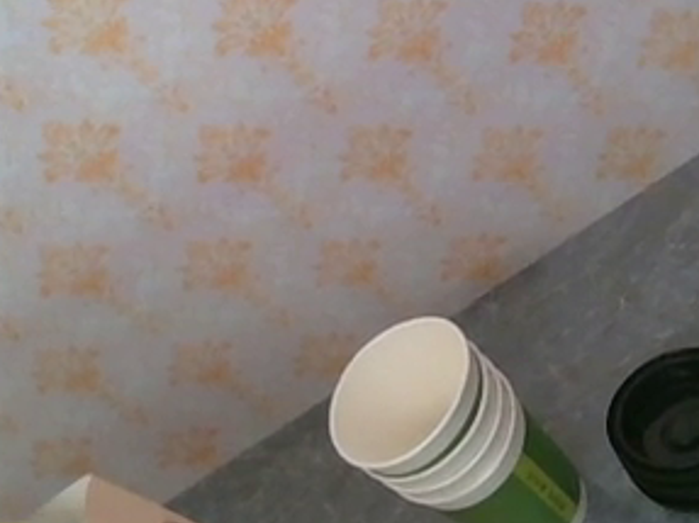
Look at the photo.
the spot at pixel (93, 302)/the spot at pixel (670, 378) closer to camera - The spot at pixel (670, 378)
direct distance the spot at pixel (93, 302)–the spot at pixel (670, 378) - 408 millimeters
the spot at pixel (505, 76) distance to camera - 634 millimeters
